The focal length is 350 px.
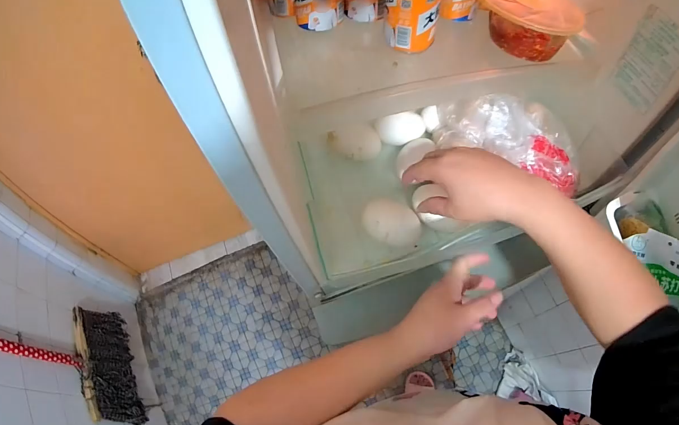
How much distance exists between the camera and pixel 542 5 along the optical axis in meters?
0.324

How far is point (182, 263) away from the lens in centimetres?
150.2

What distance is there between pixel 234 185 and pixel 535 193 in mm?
239

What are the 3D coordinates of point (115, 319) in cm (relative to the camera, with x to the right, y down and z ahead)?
(-95.1, 40.4, 117.2)

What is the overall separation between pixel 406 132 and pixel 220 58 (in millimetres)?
401

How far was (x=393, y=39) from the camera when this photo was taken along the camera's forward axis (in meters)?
0.380

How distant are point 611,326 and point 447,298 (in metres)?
0.163

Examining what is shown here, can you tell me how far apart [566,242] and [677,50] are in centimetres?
31.3

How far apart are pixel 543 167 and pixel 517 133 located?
0.062m

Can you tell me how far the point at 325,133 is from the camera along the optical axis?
1.689 ft

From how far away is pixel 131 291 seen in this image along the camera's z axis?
142.0 cm

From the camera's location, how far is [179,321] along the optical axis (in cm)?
145.7

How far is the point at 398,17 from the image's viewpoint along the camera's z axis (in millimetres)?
348

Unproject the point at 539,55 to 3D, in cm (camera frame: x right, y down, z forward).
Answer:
(24.8, -21.2, 36.5)

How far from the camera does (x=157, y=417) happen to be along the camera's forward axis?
1.166 metres

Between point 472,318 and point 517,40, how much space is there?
34.1 centimetres

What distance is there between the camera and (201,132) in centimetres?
17.0

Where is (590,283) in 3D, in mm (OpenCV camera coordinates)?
(212, 59, 236)
